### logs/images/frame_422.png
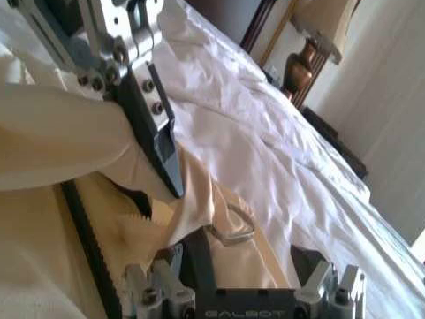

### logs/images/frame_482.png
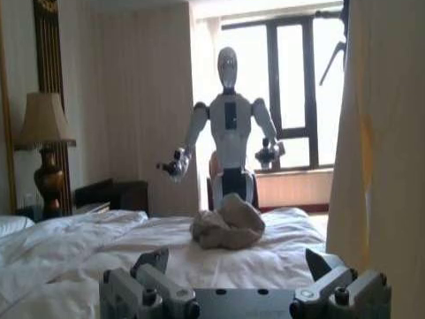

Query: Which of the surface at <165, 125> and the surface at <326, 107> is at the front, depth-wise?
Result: the surface at <165, 125>
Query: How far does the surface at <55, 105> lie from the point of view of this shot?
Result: 2338 mm
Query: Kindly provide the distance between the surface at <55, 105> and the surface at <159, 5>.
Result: 1961 mm
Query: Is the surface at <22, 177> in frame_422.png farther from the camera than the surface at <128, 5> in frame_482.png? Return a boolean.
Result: false
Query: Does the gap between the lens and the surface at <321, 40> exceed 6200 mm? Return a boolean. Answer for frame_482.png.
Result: false
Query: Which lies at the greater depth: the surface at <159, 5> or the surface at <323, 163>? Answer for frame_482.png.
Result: the surface at <323, 163>
